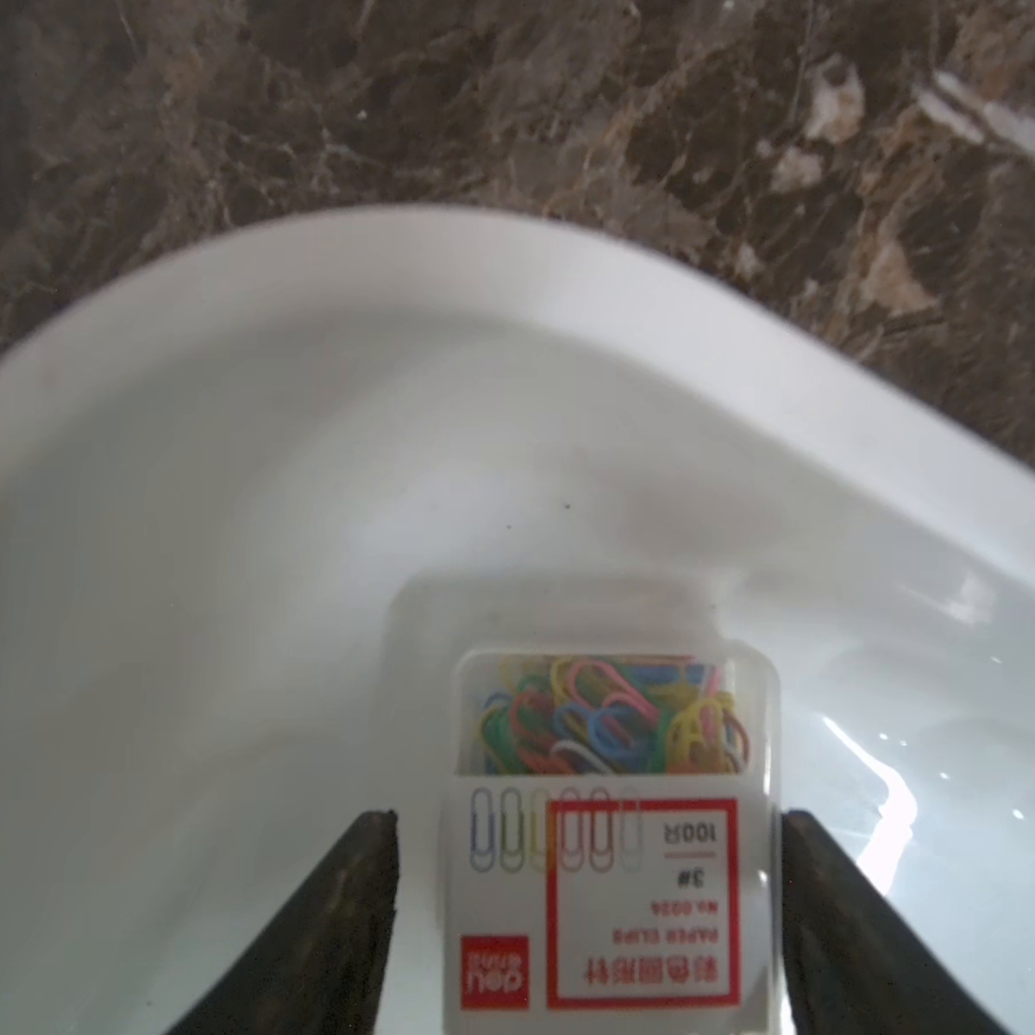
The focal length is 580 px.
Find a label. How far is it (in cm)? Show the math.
Location: (642, 868)
Opposite edges: (546, 903), (738, 901)
Size in the image = sqrt((738 - 546)^2 + (903 - 901)^2) = 192 px
True size ≈ 2.7 cm
Depth = focal length * true size / size in the image = 580 * 2.7 / 192 = 8.2 cm
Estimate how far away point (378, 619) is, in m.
0.111
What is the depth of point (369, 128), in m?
0.119
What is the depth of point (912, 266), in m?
0.117
